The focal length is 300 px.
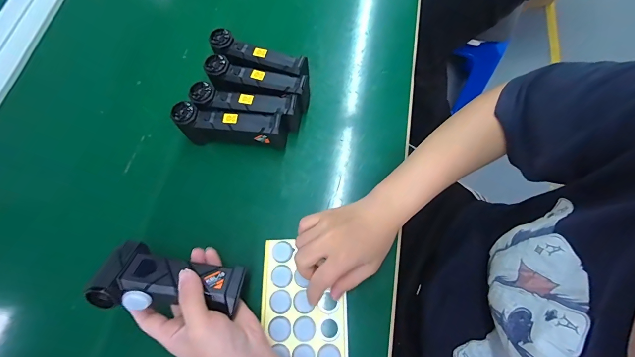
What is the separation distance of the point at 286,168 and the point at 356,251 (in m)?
0.173

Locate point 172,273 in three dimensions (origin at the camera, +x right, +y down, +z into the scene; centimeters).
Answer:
(-16.3, 10.7, 34.1)

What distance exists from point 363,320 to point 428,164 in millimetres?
215

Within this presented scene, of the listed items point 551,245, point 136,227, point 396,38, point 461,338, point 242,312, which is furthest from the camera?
point 396,38

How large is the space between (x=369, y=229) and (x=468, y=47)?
76.6 cm

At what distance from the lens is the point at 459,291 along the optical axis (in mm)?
423

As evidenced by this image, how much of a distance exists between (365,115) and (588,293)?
336 mm

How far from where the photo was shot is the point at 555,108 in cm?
30.8

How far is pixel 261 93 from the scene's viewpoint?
1.444 feet

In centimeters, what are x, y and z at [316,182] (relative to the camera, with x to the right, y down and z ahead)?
(-0.1, 0.6, 46.1)

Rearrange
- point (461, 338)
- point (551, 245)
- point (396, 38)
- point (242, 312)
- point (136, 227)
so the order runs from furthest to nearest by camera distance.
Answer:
point (396, 38), point (136, 227), point (461, 338), point (242, 312), point (551, 245)

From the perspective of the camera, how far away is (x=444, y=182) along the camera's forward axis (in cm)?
38.2

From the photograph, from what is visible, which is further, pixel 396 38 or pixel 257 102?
pixel 396 38

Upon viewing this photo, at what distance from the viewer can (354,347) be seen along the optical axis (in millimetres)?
373

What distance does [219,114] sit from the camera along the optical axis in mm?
424

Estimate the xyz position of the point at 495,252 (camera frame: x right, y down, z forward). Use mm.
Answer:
(228, 95, 387)

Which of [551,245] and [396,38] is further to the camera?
[396,38]

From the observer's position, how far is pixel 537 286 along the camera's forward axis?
1.005 feet

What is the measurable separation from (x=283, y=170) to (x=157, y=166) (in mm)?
226

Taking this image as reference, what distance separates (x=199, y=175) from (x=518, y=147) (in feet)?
1.568

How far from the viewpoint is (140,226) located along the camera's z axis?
1.515 ft

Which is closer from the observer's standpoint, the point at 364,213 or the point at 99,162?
the point at 364,213

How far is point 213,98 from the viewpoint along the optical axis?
42.8 centimetres
